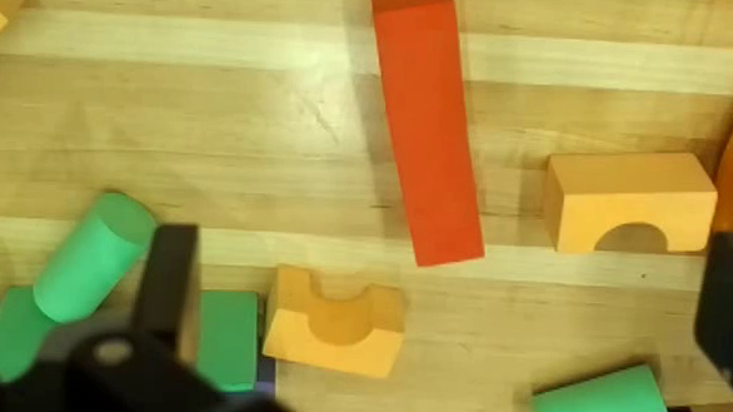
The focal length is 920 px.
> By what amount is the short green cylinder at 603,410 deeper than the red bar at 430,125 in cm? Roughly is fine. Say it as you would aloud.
fifteen centimetres
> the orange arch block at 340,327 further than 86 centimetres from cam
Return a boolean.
false
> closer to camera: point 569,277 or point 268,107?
point 268,107
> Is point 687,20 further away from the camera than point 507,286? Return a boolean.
false
